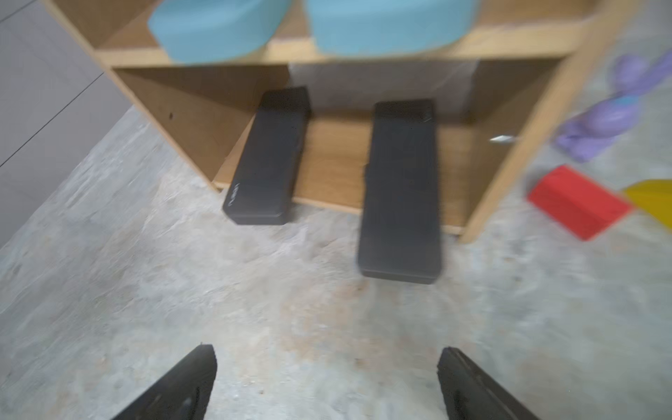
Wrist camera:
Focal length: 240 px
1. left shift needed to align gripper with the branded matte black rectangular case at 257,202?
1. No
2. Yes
2.
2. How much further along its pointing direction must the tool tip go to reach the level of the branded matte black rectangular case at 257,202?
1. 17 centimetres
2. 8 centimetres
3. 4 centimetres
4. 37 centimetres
1.
